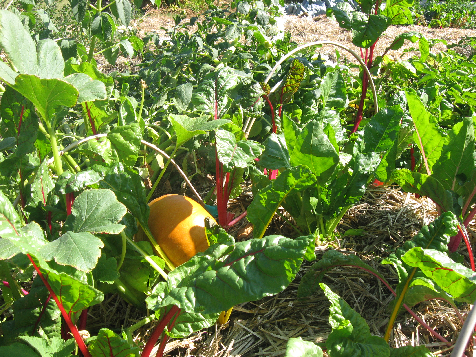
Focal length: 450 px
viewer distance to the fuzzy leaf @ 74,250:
0.818 m
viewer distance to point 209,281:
0.926 m
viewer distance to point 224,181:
1.374 m
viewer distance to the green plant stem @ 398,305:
1.064 m
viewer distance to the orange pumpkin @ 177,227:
1.263 m
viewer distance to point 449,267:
0.910 m
